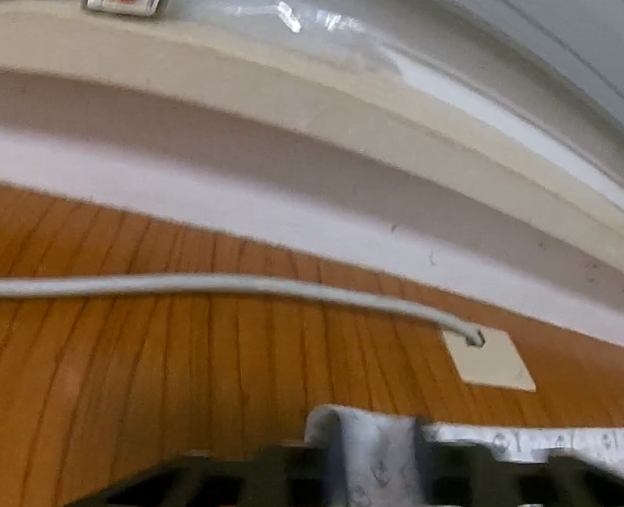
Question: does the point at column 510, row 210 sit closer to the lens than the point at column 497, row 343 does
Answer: yes

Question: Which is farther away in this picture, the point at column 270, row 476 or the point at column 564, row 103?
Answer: The more distant is the point at column 564, row 103.

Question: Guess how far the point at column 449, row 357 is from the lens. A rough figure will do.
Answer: Estimated at 25 centimetres.

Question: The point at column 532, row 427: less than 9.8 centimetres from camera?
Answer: no

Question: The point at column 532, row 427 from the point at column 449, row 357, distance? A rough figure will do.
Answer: roughly 7 centimetres

